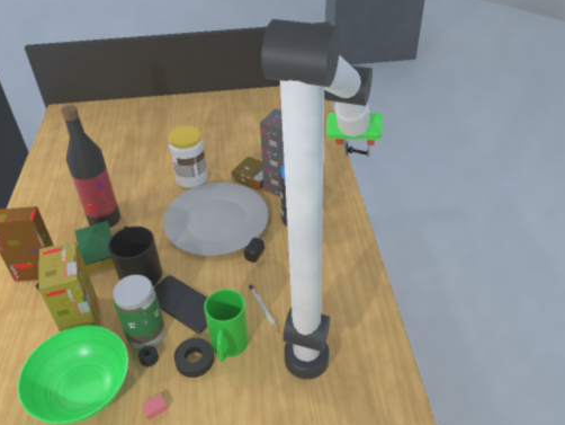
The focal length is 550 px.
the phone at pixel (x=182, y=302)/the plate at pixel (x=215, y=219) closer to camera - the phone
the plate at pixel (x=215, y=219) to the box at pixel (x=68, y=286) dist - 41 cm
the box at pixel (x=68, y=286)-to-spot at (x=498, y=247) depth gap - 135 cm
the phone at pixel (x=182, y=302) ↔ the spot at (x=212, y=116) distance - 68 cm
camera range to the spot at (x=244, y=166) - 136 cm
